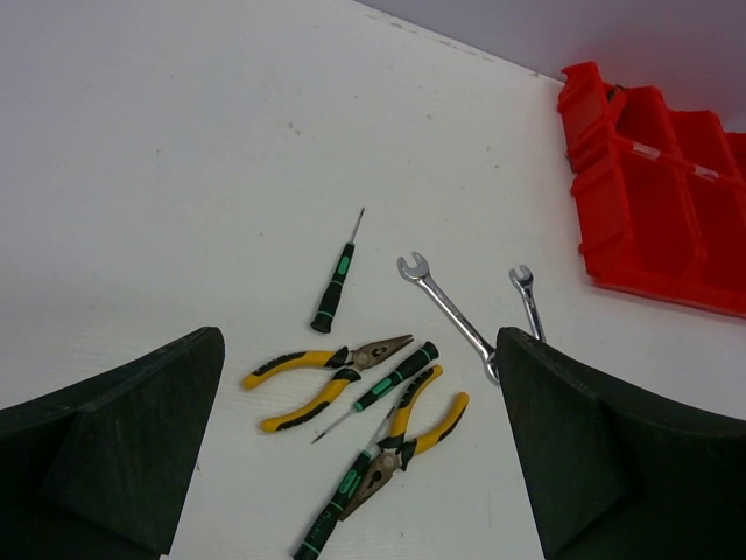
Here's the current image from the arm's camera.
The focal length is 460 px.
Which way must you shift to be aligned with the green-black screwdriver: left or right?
left
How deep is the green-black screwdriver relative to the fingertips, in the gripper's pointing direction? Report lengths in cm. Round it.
19
